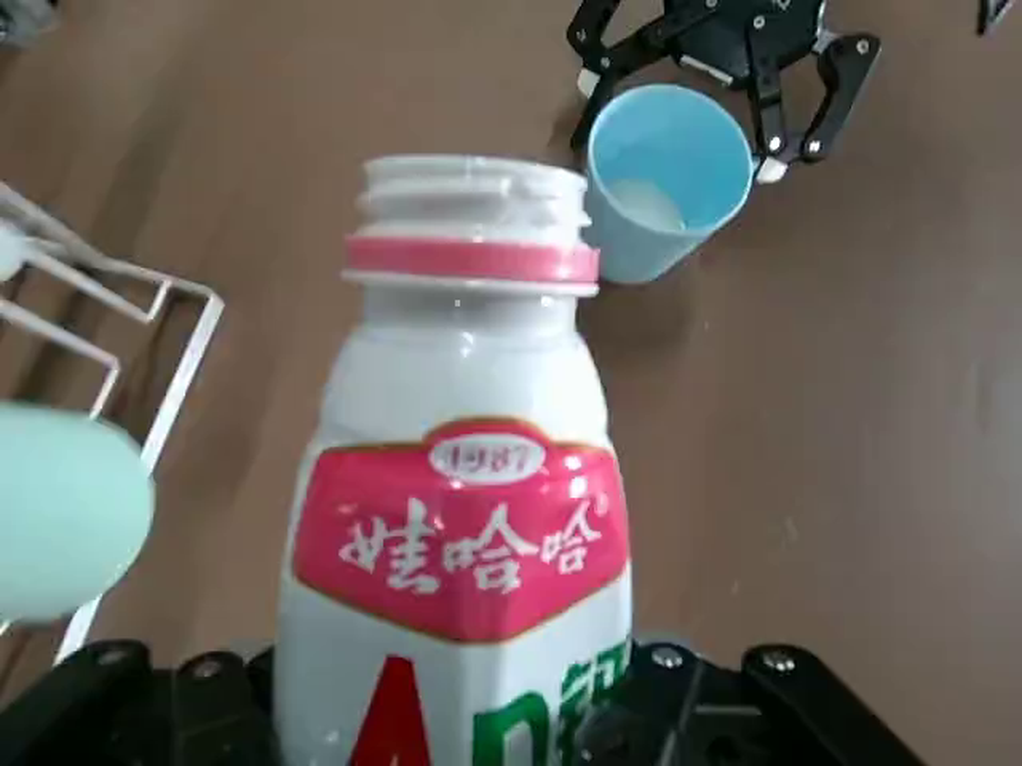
### Looking at this photo, what's the depth of the red label, in cm?
7.7

### Need to know how long the red label is before moving on. [cm]
4.7

### How wide must the gripper open to fit around the red label, in cm?
2.7

